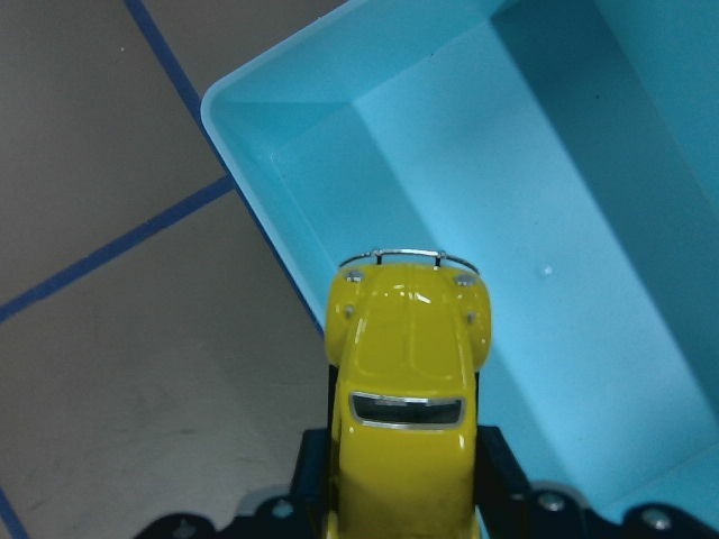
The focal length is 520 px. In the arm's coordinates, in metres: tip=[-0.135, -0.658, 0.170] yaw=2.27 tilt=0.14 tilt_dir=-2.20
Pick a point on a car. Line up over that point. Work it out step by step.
Car: at (404, 393)
Spot straight below the gripper: (401, 461)
Offset right in the picture ≈ 0.001 m
Offset up in the picture ≈ 0.026 m
Picture right, in the arm's axes = (cos(yaw), sin(yaw)) = (cos(2.27), sin(2.27)) = (-0.644, 0.765)
Picture up, in the arm's axes = (-sin(yaw), cos(yaw)) = (-0.765, -0.644)
Move = offset right * picture right + offset up * picture up = 0.001 * (-0.644, 0.765) + 0.026 * (-0.765, -0.644) = (-0.021, -0.016) m
Target = tip + move = (-0.135, -0.658) + (-0.021, -0.016) = (-0.156, -0.674) m
Length of the move = sqrt((-0.021)^2 + (-0.016)^2) = 0.026 m
Lined up already (within 0.02 m)? 0.026 >= 0.02, so no
